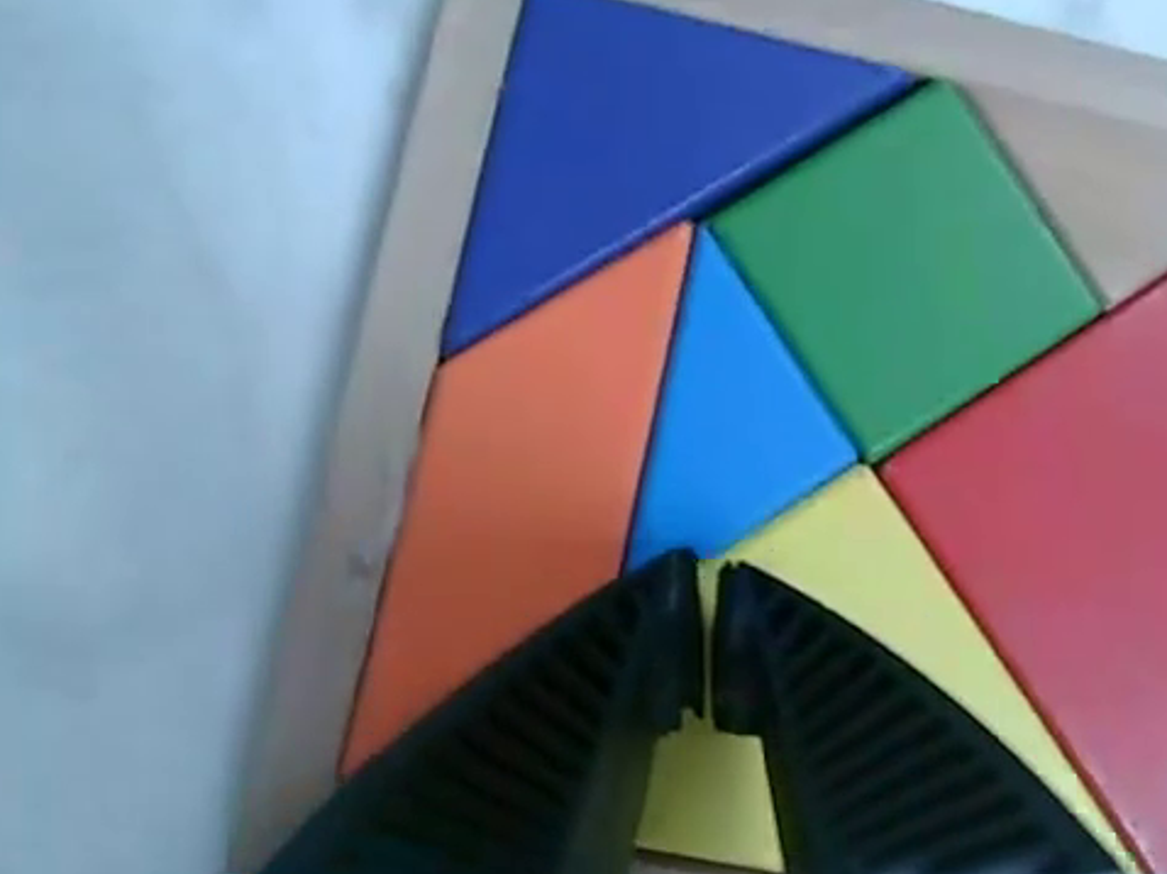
The range from the camera to the yellow triangle is 14 cm.
The green square is approximately 4 cm in width.
The green square @ [909, 269] and the yellow triangle @ [887, 584] sit about 4 cm from each other.
